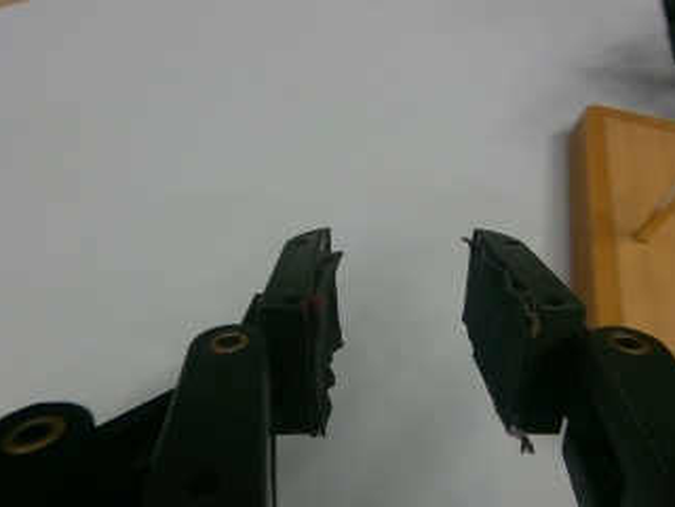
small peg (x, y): (673, 199)
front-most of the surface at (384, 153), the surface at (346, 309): the surface at (346, 309)
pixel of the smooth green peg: not visible
